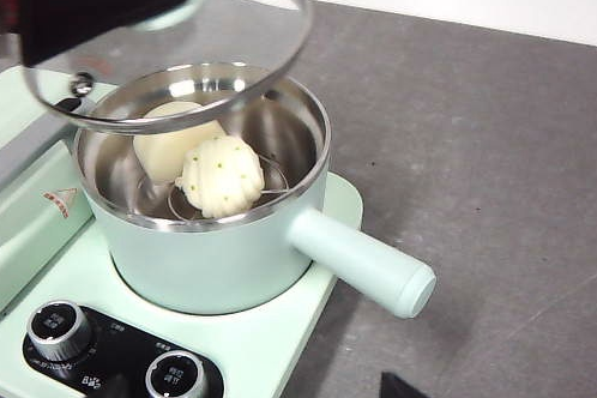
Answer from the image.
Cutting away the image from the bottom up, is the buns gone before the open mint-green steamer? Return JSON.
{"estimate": "no"}
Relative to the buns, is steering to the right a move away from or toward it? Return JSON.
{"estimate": "away from"}
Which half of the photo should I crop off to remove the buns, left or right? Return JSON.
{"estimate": "left"}
